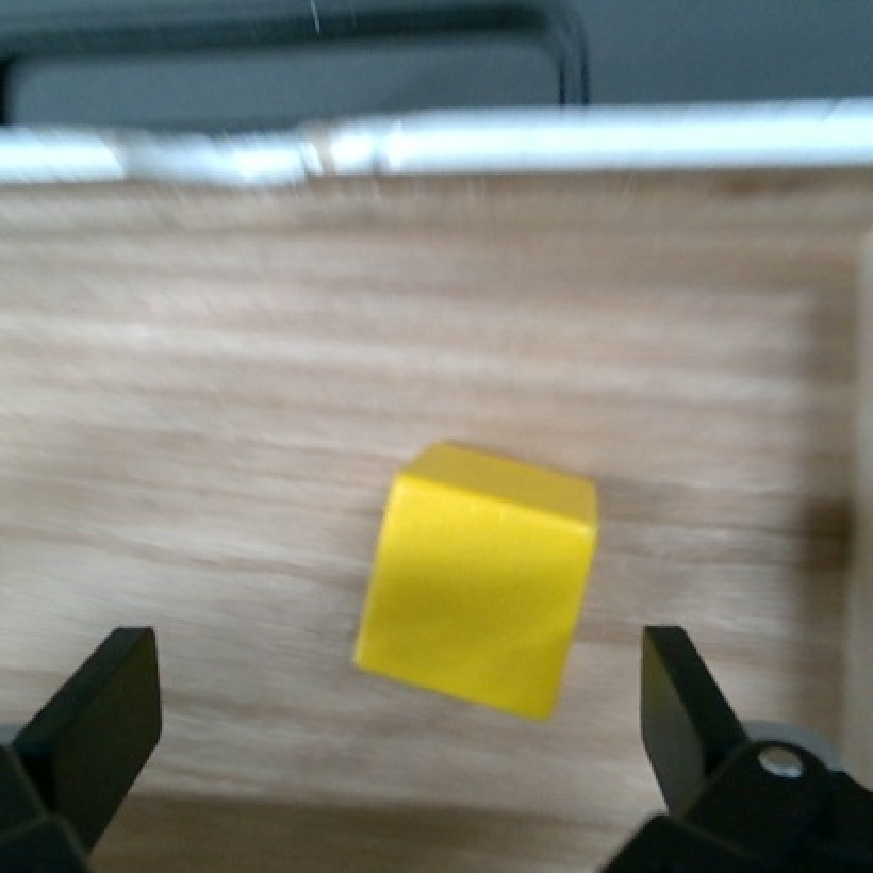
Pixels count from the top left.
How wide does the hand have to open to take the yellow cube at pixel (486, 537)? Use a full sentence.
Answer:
From the image, the width of the yellow cube at pixel (486, 537) is estimated at 4.9 centimeters.
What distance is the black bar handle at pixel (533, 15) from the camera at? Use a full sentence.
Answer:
The distance between the lens and the black bar handle at pixel (533, 15) is 20.4 centimeters.
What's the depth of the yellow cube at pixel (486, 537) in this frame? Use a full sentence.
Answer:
Seen from the camera, the yellow cube at pixel (486, 537) lies at a depth of 19.0 centimeters.
